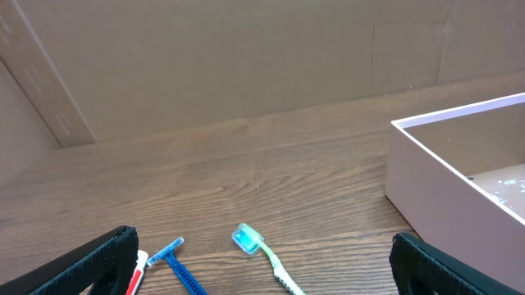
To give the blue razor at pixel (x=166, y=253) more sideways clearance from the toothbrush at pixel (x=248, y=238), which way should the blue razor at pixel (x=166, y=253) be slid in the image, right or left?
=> left
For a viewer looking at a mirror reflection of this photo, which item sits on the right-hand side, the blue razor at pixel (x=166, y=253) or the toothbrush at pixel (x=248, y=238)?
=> the blue razor
